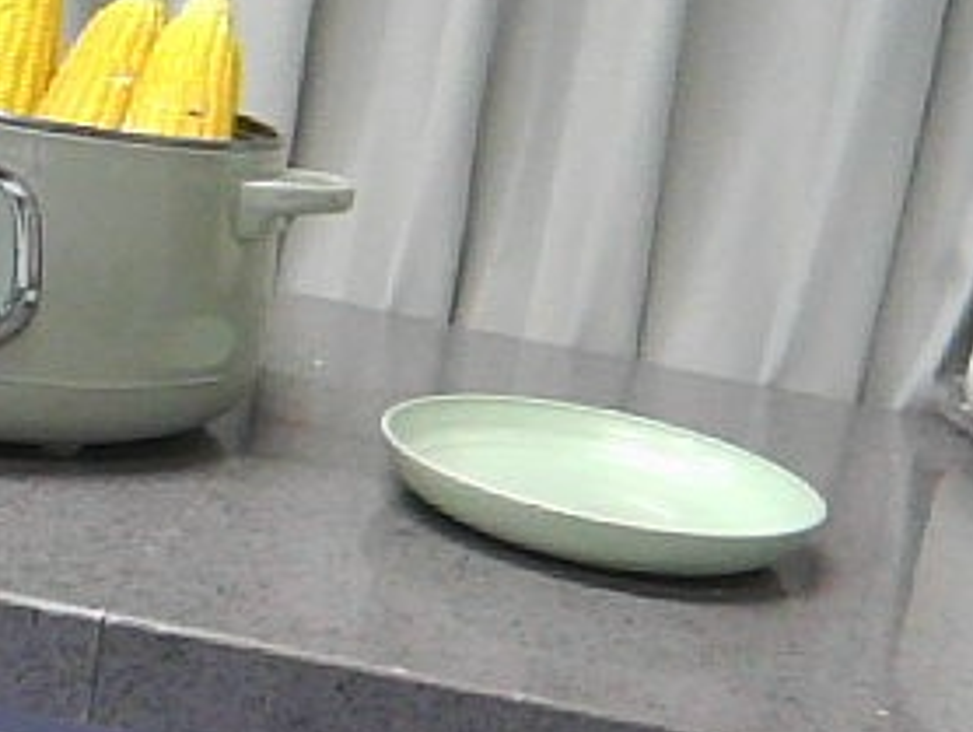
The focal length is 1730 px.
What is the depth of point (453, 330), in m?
1.157
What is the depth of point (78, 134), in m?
0.648
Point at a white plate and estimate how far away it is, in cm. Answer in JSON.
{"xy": [642, 492], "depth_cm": 80.3}
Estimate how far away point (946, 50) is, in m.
1.117
